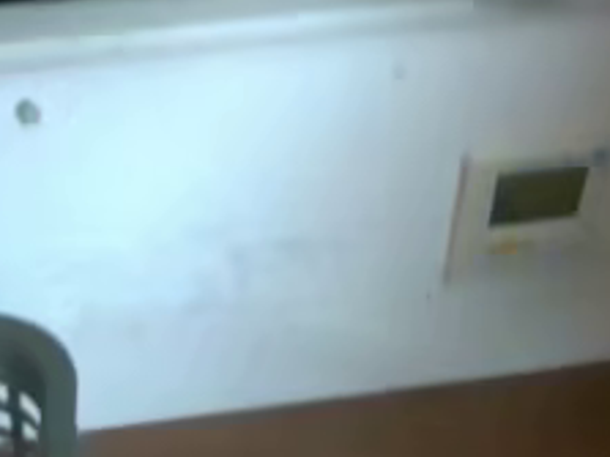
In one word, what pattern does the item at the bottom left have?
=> Lattice
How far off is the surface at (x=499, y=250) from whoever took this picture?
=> Approximately 78.6 centimetres.
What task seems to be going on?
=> Unclear; no task is visible
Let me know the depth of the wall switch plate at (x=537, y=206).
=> Approximately 76.5 centimetres.
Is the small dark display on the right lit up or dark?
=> The display looks dark.
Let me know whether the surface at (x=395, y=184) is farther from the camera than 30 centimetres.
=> Yes.
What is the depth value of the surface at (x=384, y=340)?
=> Approximately 83.3 centimetres.
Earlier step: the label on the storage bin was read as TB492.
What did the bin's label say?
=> TB492
